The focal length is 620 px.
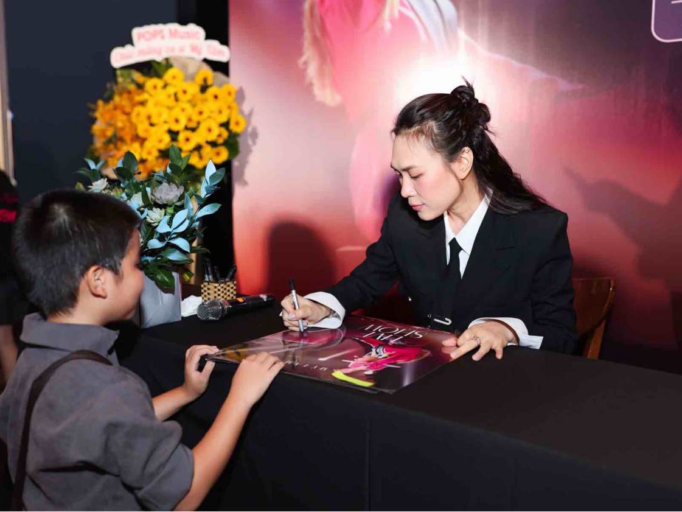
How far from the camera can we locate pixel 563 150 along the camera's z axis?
8.63 ft

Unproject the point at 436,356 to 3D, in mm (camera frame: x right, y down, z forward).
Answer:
(198, 207, 1276)

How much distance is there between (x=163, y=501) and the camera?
1036 mm

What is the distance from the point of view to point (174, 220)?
5.18 feet

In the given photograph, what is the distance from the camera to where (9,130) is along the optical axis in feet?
11.3

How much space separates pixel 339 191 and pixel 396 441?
8.23 ft

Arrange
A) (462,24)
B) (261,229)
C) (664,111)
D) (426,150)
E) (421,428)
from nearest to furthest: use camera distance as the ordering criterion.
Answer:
(421,428) → (426,150) → (664,111) → (462,24) → (261,229)

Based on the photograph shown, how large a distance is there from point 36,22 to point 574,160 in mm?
2957

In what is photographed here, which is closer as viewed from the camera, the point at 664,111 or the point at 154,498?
the point at 154,498

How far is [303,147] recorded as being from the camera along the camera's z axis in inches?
140

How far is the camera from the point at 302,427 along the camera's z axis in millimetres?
1165

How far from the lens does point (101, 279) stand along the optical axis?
3.74 ft

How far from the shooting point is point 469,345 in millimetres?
1298

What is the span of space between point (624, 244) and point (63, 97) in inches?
122

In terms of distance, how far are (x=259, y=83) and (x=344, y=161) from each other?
0.75 metres

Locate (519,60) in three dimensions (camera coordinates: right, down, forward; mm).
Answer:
(785, -860, 2712)

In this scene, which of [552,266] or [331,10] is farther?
[331,10]

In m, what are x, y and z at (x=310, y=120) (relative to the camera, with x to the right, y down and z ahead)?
(-0.17, -0.76, 3.50)

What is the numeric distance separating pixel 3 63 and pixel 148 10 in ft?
2.93

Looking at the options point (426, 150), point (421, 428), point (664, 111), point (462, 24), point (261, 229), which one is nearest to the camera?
point (421, 428)

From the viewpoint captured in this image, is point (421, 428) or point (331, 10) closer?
point (421, 428)

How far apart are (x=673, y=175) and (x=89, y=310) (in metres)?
2.16

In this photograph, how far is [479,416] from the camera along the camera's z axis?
98 centimetres
